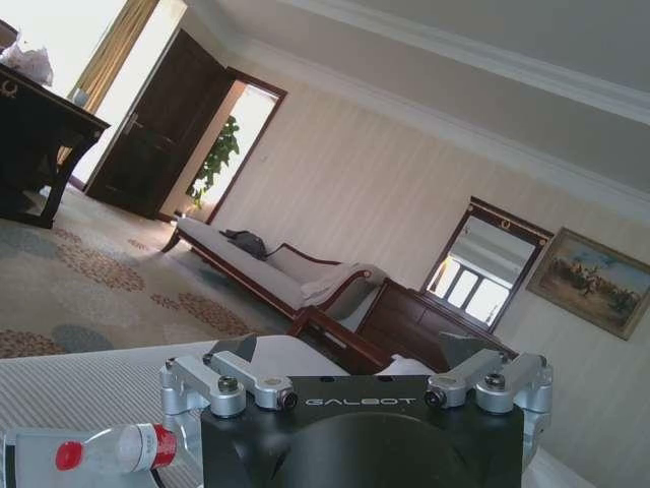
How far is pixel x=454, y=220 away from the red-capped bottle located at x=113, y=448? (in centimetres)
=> roughly 347 centimetres
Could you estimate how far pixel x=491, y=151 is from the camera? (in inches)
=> Roughly 143 inches from the viewpoint.
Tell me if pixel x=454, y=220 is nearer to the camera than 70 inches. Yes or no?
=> no
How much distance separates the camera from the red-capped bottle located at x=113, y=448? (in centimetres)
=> I'd say 53 centimetres.
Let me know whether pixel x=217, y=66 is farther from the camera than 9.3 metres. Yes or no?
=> no
